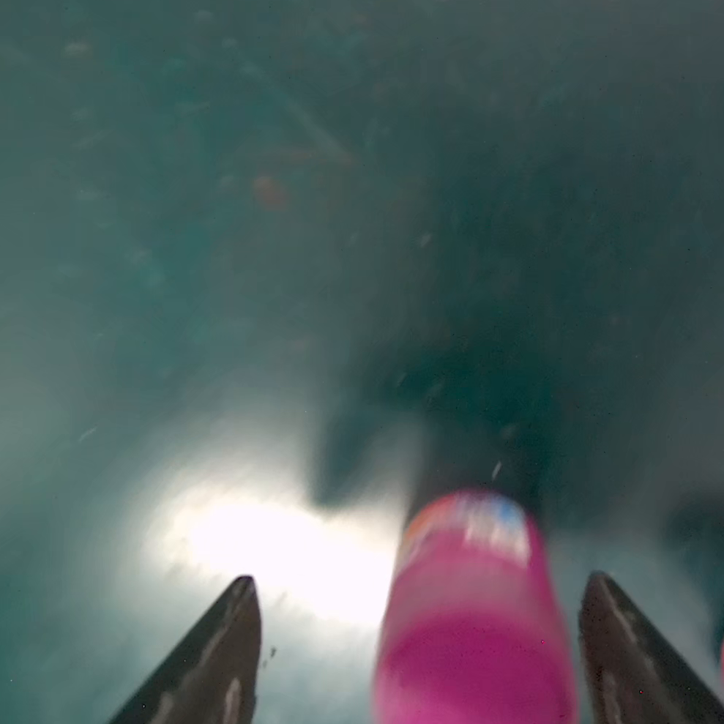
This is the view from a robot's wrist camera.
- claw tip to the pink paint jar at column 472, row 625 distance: 22 mm
